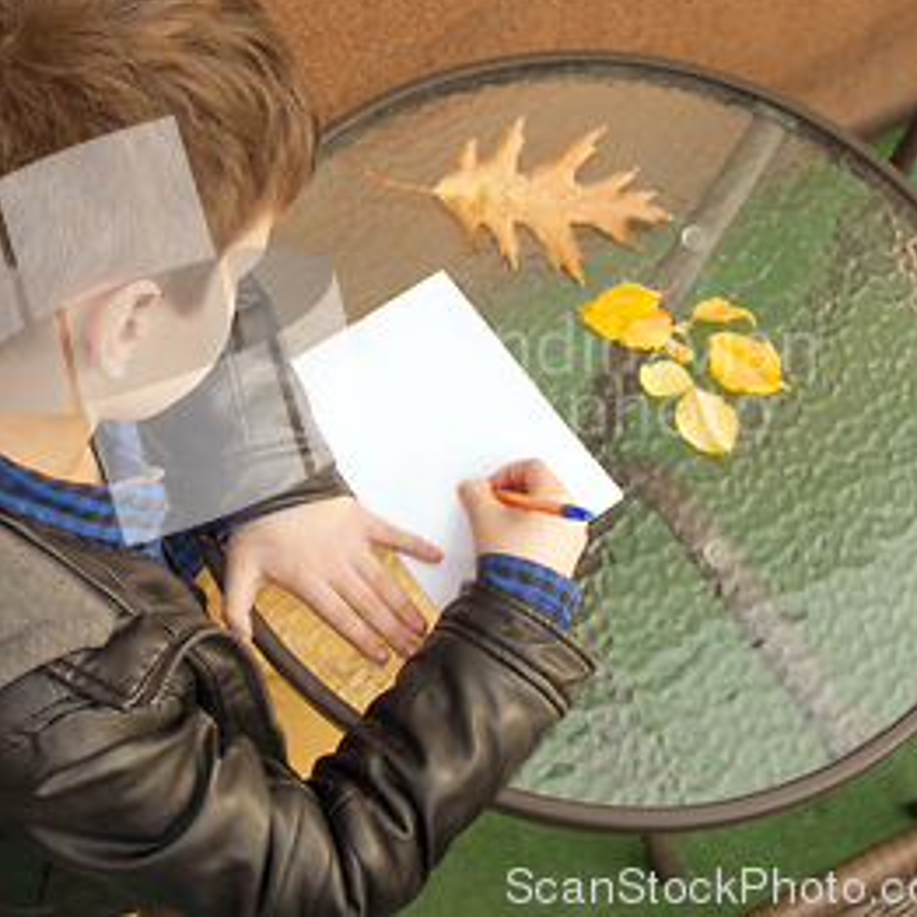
### Along the viewing direction, how far away is the glass table?
About 96.1 cm

